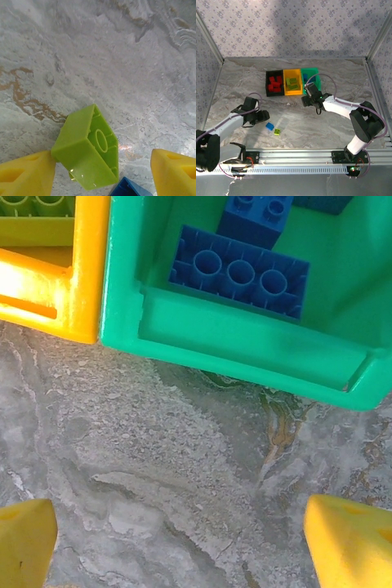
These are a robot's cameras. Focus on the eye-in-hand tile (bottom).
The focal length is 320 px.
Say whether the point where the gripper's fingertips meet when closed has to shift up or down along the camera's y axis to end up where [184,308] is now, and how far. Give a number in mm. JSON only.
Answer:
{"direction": "up", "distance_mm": 67}

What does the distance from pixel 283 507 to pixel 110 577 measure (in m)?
0.086

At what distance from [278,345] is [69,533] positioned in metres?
0.122

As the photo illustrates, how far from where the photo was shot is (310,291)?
17.9 centimetres

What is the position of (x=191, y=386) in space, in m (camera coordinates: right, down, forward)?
(-0.002, -0.003, 0.162)

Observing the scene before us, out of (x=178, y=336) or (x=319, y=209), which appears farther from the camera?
(x=319, y=209)

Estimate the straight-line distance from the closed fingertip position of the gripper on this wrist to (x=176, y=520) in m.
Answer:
0.060

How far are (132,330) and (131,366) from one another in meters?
0.042

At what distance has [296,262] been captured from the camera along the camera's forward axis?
154 millimetres

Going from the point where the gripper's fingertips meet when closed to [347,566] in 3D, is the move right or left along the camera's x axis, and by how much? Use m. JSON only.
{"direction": "right", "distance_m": 0.039}

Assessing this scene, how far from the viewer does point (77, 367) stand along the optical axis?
6.11 inches

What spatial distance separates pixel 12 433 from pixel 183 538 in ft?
0.308

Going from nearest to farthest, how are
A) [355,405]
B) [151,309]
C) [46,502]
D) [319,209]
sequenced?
1. [46,502]
2. [151,309]
3. [355,405]
4. [319,209]

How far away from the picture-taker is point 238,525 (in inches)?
5.97

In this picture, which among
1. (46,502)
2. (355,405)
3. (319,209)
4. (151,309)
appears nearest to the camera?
(46,502)

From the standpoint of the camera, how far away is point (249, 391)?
0.165 metres

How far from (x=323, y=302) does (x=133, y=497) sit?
0.470 feet

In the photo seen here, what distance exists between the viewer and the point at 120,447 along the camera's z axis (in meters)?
0.151

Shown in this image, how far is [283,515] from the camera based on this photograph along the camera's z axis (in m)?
0.156

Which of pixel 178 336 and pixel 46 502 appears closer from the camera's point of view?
pixel 46 502

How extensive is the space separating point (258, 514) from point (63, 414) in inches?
4.14

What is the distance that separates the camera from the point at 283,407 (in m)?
0.166

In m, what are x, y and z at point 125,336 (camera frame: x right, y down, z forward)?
(-0.027, -0.021, 0.121)

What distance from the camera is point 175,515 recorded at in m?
0.148

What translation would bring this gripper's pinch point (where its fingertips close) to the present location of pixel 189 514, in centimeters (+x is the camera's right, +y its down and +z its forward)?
(0.1, 2.2, 5.6)

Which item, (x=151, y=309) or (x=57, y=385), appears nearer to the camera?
(x=151, y=309)

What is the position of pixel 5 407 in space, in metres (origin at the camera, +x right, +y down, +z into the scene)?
(-0.091, 0.007, 0.147)
